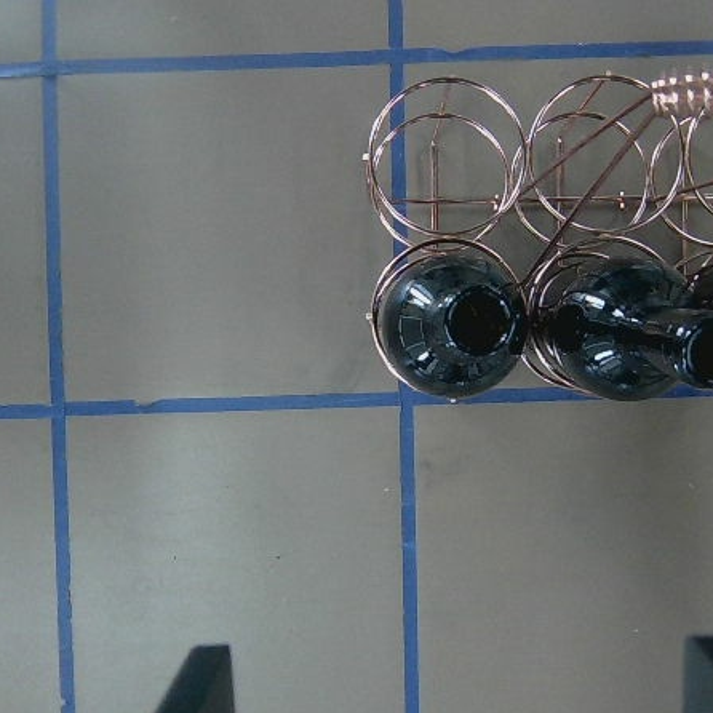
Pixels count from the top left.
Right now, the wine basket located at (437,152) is 415 mm from the gripper tips.
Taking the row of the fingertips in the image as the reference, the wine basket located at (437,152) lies above it.
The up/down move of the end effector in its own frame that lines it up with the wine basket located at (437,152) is 185 mm up.
